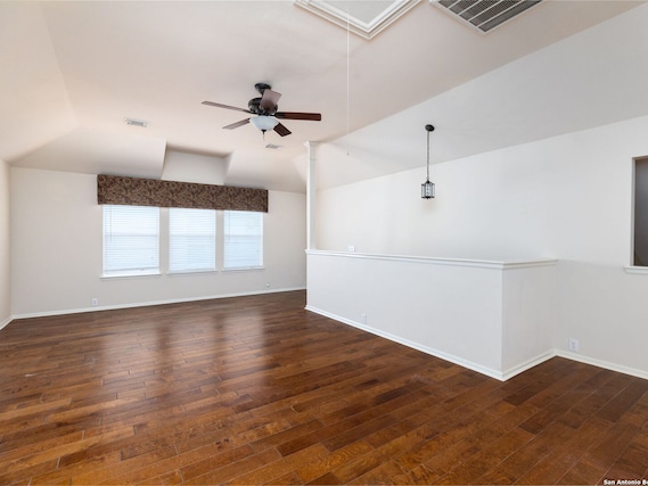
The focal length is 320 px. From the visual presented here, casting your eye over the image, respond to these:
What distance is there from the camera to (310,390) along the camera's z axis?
2.91 m

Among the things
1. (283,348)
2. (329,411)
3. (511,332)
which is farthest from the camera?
(283,348)

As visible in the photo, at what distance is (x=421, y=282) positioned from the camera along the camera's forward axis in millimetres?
3883

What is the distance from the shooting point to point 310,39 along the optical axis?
2.76 metres

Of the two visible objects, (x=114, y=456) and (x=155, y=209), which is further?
(x=155, y=209)

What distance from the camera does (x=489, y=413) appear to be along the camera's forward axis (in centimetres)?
247

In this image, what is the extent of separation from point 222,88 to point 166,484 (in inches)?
142

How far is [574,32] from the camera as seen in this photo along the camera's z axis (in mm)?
2598

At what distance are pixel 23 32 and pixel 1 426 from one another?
9.79 feet

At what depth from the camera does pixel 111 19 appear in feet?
8.39

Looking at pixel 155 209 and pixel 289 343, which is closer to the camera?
pixel 289 343

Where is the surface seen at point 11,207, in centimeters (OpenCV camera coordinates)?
(-513, -58, 547)

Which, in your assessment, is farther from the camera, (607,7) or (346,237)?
(346,237)

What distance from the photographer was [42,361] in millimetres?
3691

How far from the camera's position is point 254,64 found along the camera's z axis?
315 centimetres

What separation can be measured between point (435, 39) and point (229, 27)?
174cm

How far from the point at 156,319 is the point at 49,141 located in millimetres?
3204

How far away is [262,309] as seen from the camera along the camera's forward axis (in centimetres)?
620

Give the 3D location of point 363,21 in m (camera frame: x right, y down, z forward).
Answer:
(0.33, -1.80, 2.57)

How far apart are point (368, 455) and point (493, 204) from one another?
365 centimetres

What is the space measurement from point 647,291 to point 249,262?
6959 millimetres

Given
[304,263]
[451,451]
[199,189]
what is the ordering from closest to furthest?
1. [451,451]
2. [199,189]
3. [304,263]

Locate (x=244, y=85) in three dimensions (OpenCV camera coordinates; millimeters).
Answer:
(-880, -1750, 3584)
